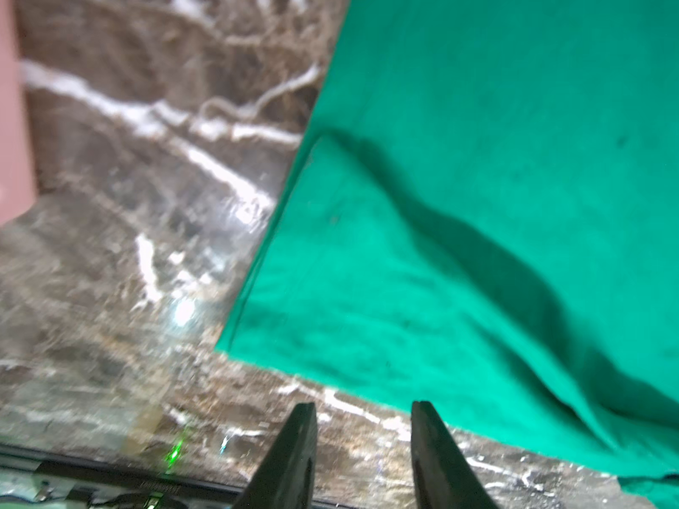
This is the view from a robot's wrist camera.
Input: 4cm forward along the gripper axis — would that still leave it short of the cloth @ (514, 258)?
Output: Yes.
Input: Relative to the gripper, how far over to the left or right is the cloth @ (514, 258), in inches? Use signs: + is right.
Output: 2.7
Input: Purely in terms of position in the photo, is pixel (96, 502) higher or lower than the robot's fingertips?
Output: Lower.
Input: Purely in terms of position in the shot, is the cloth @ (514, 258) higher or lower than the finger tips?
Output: Higher.
